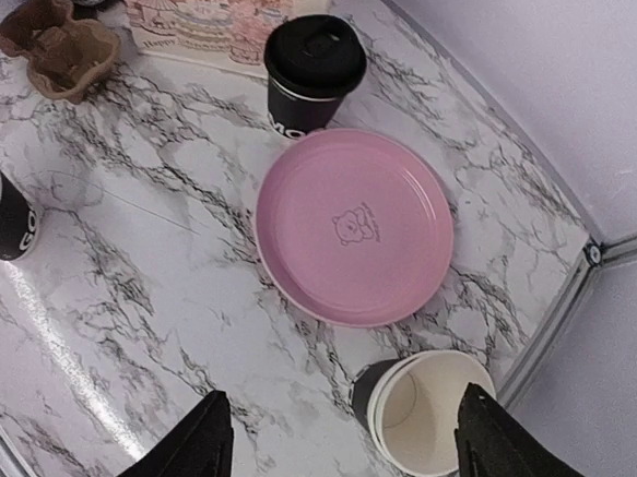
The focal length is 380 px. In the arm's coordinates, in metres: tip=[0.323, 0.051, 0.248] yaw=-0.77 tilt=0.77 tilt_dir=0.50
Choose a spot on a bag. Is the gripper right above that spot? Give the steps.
Bag: pixel (210, 13)
Going straight down, the gripper lands at: (267, 352)
Error right in the picture ≈ -0.081 m
Error up in the picture ≈ 0.309 m
Picture right, in the arm's axes = (cos(yaw), sin(yaw)) = (cos(-0.77), sin(-0.77)) = (0.718, -0.696)
Picture up, in the arm's axes = (-sin(yaw), cos(yaw)) = (0.696, 0.718)
Move = error right × picture right + error up × picture up = -0.081 × (0.718, -0.696) + 0.309 × (0.696, 0.718) = (0.157, 0.278) m
Target = tip + move = (0.323, 0.051) + (0.157, 0.278) = (0.480, 0.329) m
Distance to move = √(0.157² + 0.278²) = 0.319 m
Lined up (within 0.02 m)? 0.319 ≥ 0.02, so no
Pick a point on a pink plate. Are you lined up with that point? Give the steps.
Pink plate: pixel (355, 231)
Going straight down, the gripper lands at: (267, 352)
Error right in the picture ≈ 0.085 m
Error up in the picture ≈ 0.117 m
Picture right, in the arm's axes = (cos(yaw), sin(yaw)) = (cos(-0.77), sin(-0.77)) = (0.718, -0.696)
Picture up, in the arm's axes = (-sin(yaw), cos(yaw)) = (0.696, 0.718)
Move = error right × picture right + error up × picture up = 0.085 × (0.718, -0.696) + 0.117 × (0.696, 0.718) = (0.142, 0.025) m
Target = tip + move = (0.323, 0.051) + (0.142, 0.025) = (0.465, 0.076) m
Distance to move = √(0.142² + 0.025²) = 0.144 m
Lined up (within 0.02 m)? 0.144 ≥ 0.02, so no
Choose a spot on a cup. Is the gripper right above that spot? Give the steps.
Cup: pixel (18, 215)
Going straight down, the gripper lands at: (267, 352)
Error right in the picture ≈ -0.233 m
Error up in the picture ≈ 0.099 m
Picture right, in the arm's axes = (cos(yaw), sin(yaw)) = (cos(-0.77), sin(-0.77)) = (0.718, -0.696)
Picture up, in the arm's axes = (-sin(yaw), cos(yaw)) = (0.696, 0.718)
Move = error right × picture right + error up × picture up = -0.233 × (0.718, -0.696) + 0.099 × (0.696, 0.718) = (-0.098, 0.233) m
Target = tip + move = (0.323, 0.051) + (-0.098, 0.233) = (0.225, 0.284) m
Distance to move = √((-0.098)² + 0.233²) = 0.253 m
Lined up (within 0.02 m)? 0.253 ≥ 0.02, so no
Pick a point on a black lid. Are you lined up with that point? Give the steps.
Black lid: pixel (314, 54)
Going straight down, the gripper lands at: (267, 352)
Error right in the picture ≈ 0.018 m
Error up in the picture ≈ 0.236 m
Picture right, in the arm's axes = (cos(yaw), sin(yaw)) = (cos(-0.77), sin(-0.77)) = (0.718, -0.696)
Picture up, in the arm's axes = (-sin(yaw), cos(yaw)) = (0.696, 0.718)
Move = error right × picture right + error up × picture up = 0.018 × (0.718, -0.696) + 0.236 × (0.696, 0.718) = (0.177, 0.157) m
Target = tip + move = (0.323, 0.051) + (0.177, 0.157) = (0.500, 0.208) m
Distance to move = √(0.177² + 0.157²) = 0.237 m
Lined up (within 0.02 m)? 0.237 ≥ 0.02, so no
